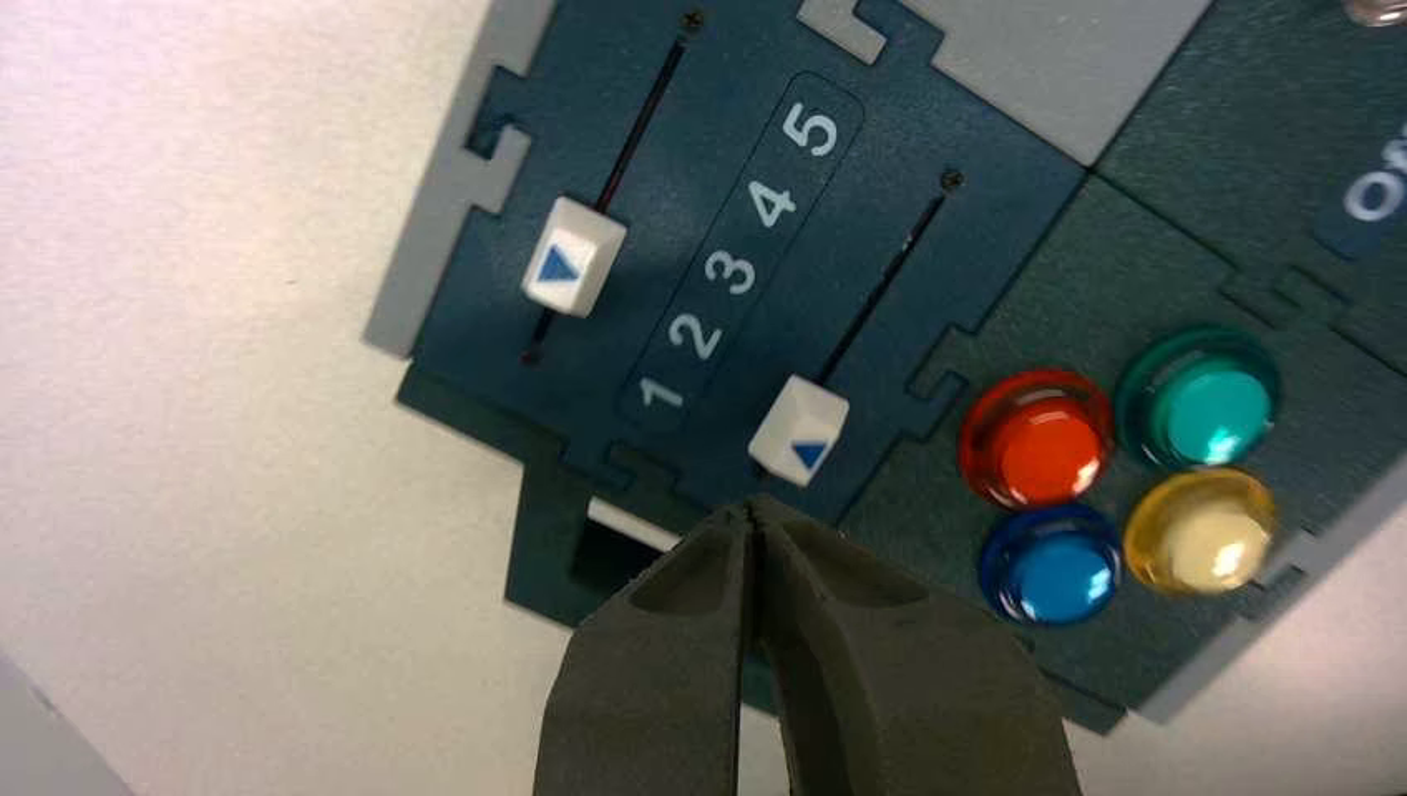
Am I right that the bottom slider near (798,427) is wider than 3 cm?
No

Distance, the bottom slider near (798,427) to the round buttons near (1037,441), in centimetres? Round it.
5 cm

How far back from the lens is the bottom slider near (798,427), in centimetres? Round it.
14 cm

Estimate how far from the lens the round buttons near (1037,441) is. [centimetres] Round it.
15 cm

